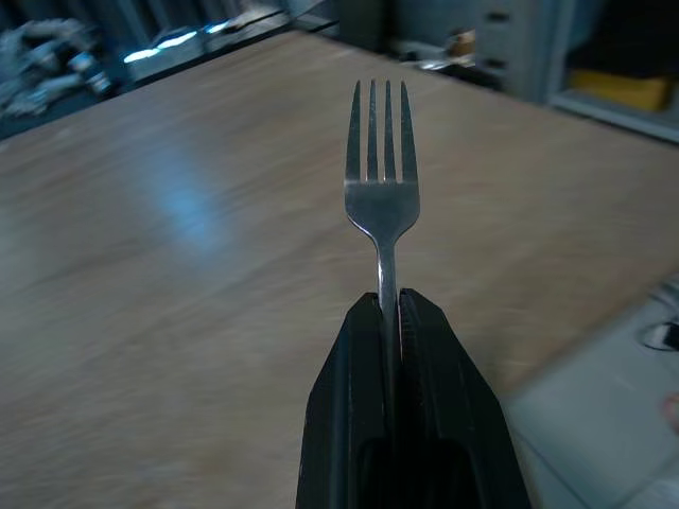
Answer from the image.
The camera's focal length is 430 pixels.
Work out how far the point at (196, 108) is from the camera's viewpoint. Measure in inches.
about 19.1 inches
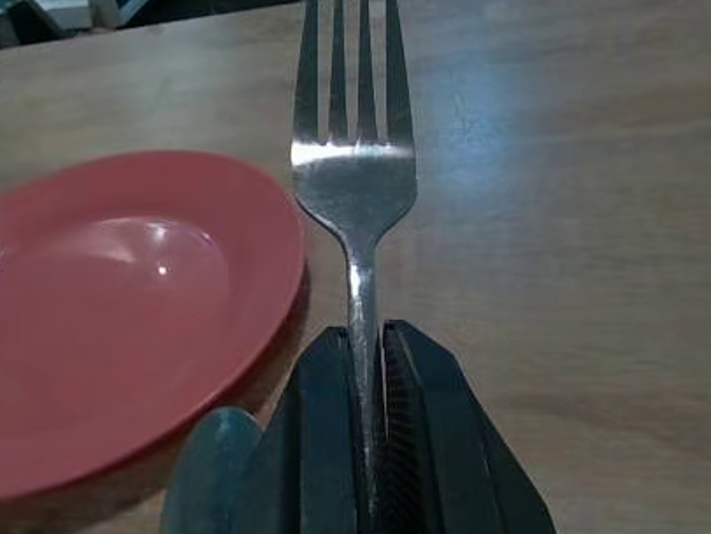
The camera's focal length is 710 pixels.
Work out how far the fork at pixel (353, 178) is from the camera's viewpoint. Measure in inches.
about 5.1 inches
